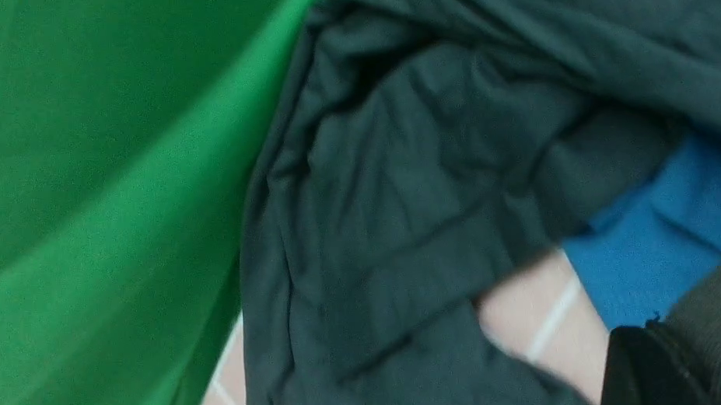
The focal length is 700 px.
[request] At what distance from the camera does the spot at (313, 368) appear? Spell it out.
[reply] thirty-four centimetres
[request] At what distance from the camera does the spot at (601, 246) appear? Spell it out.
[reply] twenty-five centimetres
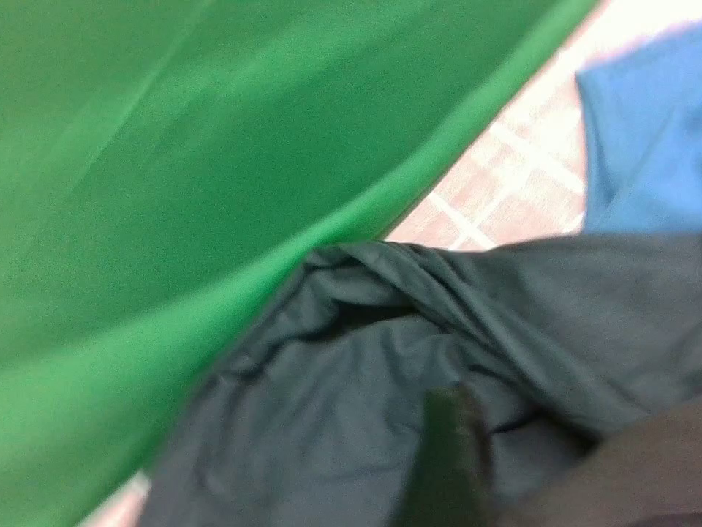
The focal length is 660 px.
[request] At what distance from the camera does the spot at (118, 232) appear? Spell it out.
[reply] twenty-eight centimetres
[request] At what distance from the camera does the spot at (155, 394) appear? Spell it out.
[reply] thirty-four centimetres
